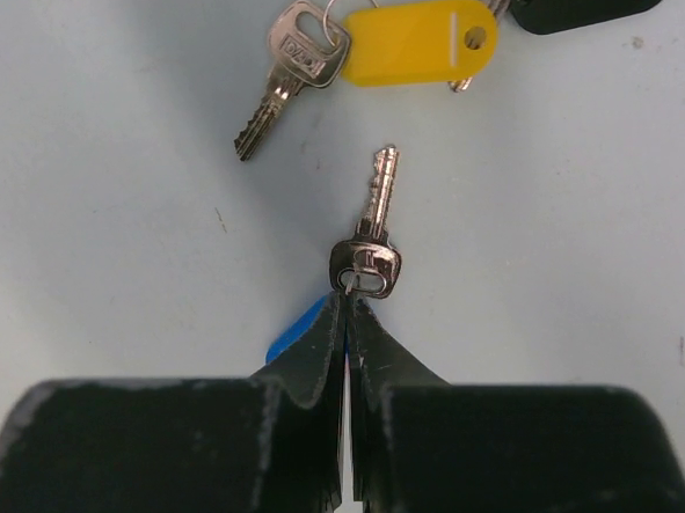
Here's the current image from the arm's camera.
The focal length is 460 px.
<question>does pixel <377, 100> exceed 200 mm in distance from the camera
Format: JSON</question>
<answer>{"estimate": false}</answer>
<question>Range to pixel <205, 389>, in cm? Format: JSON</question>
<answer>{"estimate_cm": 3.5}</answer>
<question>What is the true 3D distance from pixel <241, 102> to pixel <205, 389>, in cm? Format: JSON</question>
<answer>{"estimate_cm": 13.4}</answer>
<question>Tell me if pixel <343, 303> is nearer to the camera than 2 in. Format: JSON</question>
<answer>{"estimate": false}</answer>
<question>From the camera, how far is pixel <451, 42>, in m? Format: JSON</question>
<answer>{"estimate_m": 0.131}</answer>
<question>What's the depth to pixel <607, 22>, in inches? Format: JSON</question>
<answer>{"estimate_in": 5.4}</answer>
